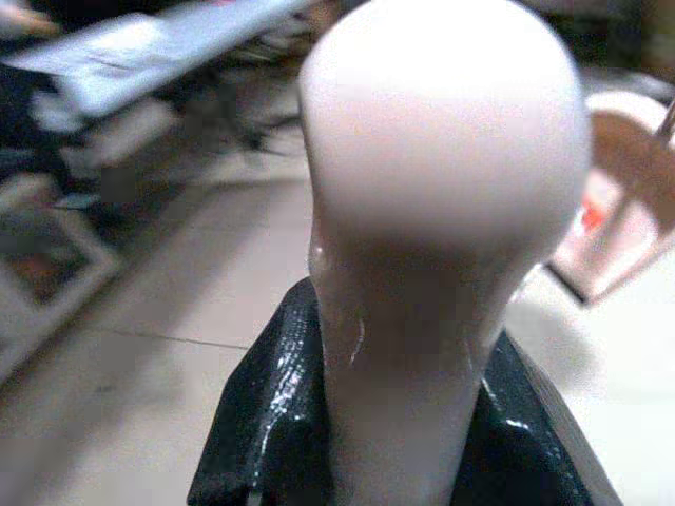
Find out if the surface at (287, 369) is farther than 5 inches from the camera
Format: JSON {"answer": false}
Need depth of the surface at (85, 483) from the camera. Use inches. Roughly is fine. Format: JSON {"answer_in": 33}
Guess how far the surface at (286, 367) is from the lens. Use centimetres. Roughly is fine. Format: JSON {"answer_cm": 6}
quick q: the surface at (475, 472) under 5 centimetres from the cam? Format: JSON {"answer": false}
